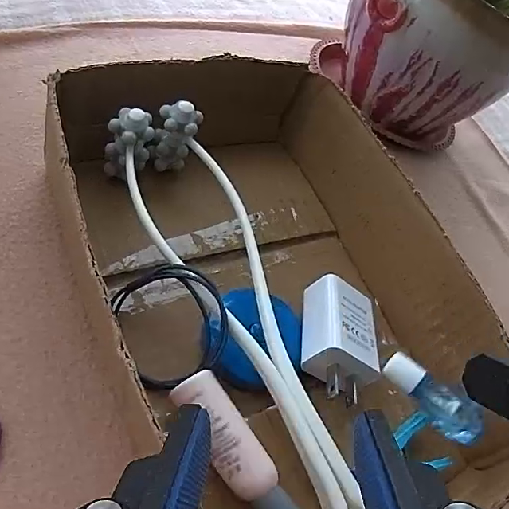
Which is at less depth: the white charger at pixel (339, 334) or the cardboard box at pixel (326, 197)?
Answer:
the white charger
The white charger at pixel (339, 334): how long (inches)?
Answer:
about 2.2 inches
